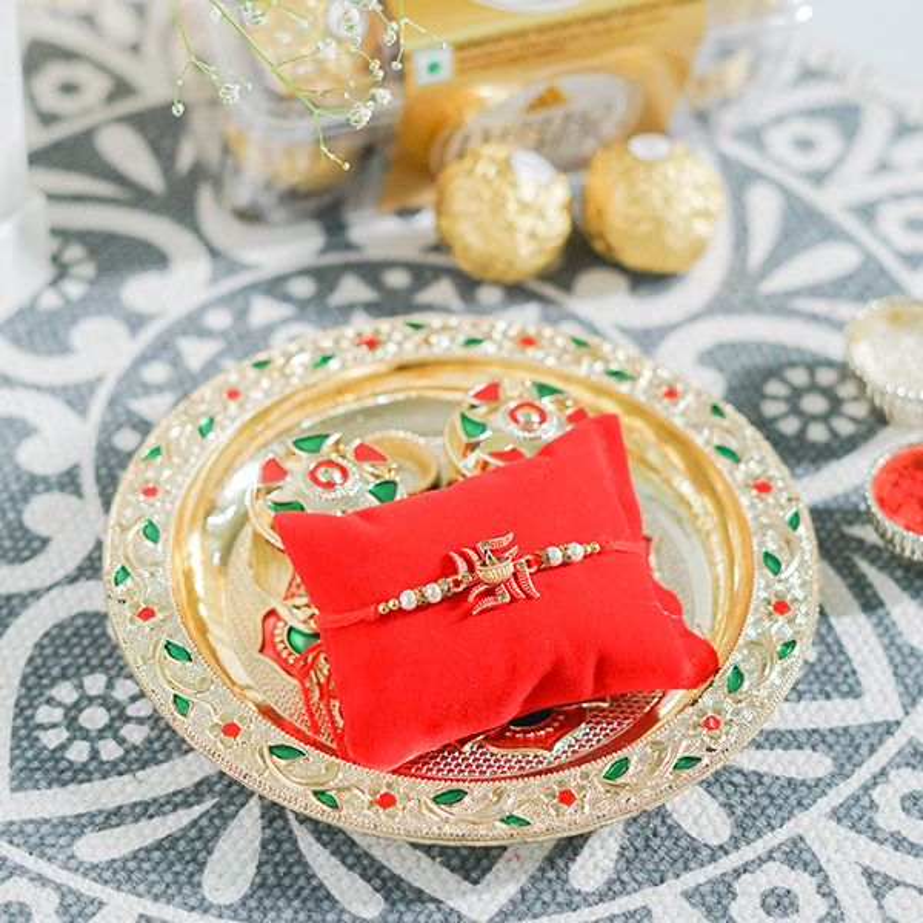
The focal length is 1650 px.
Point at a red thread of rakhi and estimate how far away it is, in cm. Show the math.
Location: (485, 576)
Edges: (319, 622), (639, 542)
Span in pixels = √((639 − 319)² + (622 − 542)²) = 330 px
Actual span ≈ 6.0 cm
Depth = focal length × actual span / span in pixels = 1650 × 6.0 / 330 = 30.0 cm
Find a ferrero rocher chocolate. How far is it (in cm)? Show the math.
Location: (651, 205)
Edges: (586, 173), (713, 233)
Span in pixels = √((713 − 586)² + (233 − 173)²) = 140 px
Actual span ≈ 3.3 cm
Depth = focal length × actual span / span in pixels = 1650 × 3.3 / 140 = 38.9 cm
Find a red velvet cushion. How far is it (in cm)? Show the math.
Location: (506, 640)
Edges: (325, 640), (648, 566)
Span in pixels = √((648 − 325)² + (640 − 566)²) = 331 px
Actual span ≈ 6.1 cm
Depth = focal length × actual span / span in pixels = 1650 × 6.1 / 331 = 30.4 cm
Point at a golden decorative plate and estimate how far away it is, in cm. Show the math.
Location: (517, 763)
Edges: (105, 560), (813, 603)
Span in pixels = √((813 − 105)² + (603 − 560)²) = 709 px
Actual span ≈ 13.9 cm
Depth = focal length × actual span / span in pixels = 1650 × 13.9 / 709 = 32.3 cm
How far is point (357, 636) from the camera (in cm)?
30.0
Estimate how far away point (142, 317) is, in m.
0.392
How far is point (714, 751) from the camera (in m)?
0.299
